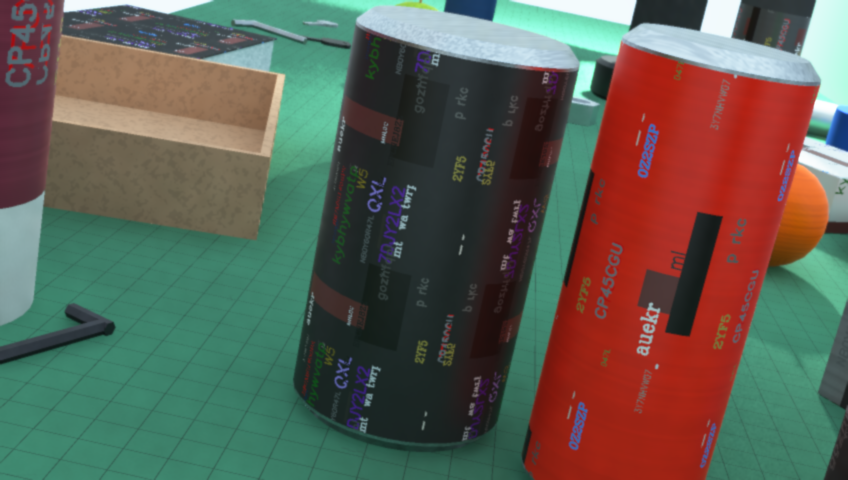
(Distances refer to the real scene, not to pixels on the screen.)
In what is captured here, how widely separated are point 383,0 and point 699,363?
1.335 m

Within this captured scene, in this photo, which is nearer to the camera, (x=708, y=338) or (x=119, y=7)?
(x=708, y=338)

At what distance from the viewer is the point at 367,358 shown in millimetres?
338

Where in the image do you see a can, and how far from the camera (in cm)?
[430,225], 32.4 cm

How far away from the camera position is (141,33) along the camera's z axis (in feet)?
2.517

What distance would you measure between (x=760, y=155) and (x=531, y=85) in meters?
0.063

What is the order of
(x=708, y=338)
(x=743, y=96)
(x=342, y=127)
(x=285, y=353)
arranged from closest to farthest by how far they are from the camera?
(x=743, y=96) < (x=708, y=338) < (x=342, y=127) < (x=285, y=353)

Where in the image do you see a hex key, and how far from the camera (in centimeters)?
(269, 30), 109.9 centimeters

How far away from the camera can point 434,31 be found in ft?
1.034

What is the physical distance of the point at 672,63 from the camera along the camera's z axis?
0.964 ft

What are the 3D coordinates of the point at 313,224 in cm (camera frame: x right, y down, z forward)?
(-5.1, -0.7, 54.9)

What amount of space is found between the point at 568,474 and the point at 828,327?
0.270 metres

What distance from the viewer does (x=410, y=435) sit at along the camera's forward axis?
13.50 inches

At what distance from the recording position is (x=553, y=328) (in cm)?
33.6

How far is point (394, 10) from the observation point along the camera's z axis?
1.129 feet

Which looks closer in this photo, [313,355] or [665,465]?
[665,465]

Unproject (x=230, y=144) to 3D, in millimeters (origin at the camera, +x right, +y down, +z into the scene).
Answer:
(-107, -53, 651)

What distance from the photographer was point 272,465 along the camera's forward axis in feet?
1.067
